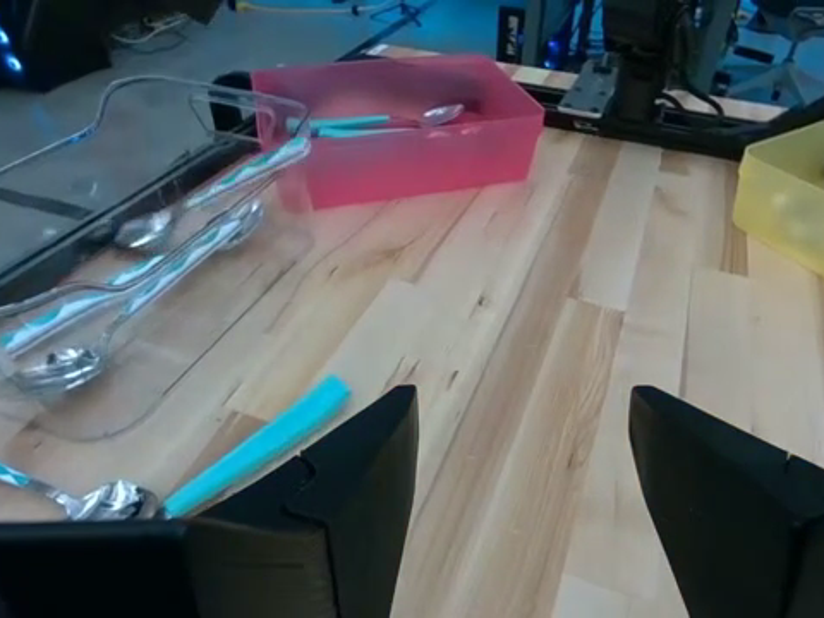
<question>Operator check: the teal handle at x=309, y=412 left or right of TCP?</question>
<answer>left</answer>
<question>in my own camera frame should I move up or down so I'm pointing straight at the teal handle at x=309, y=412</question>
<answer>down</answer>
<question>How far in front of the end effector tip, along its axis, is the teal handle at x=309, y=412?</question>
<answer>18.1 cm</answer>
